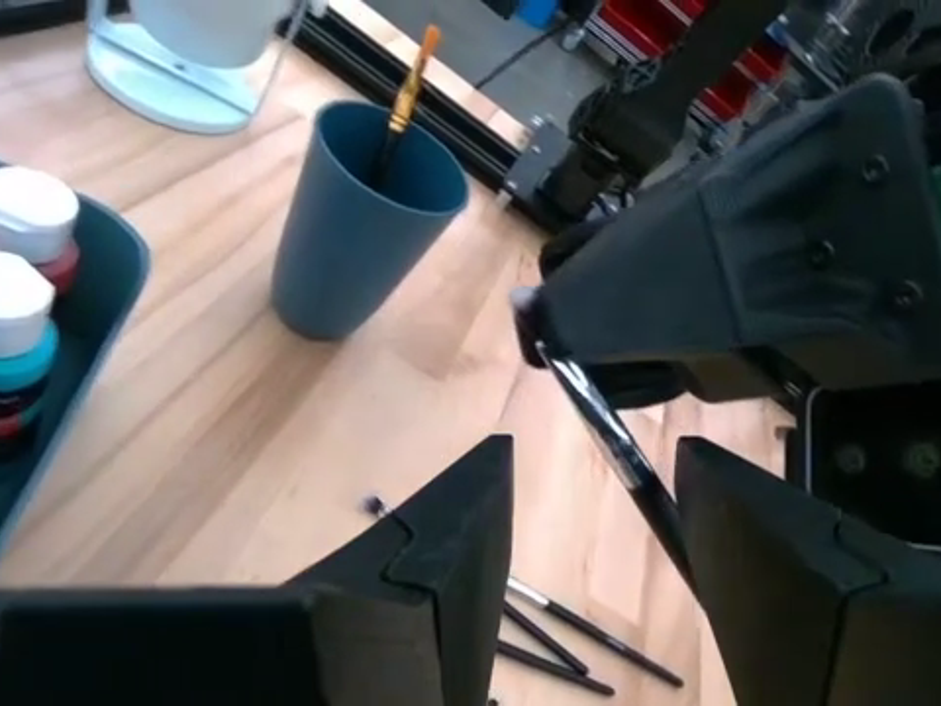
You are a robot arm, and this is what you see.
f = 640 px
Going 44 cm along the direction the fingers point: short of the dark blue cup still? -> No.
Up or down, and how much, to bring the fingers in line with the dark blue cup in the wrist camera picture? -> 0.7 cm up.
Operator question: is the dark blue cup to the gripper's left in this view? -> Yes.
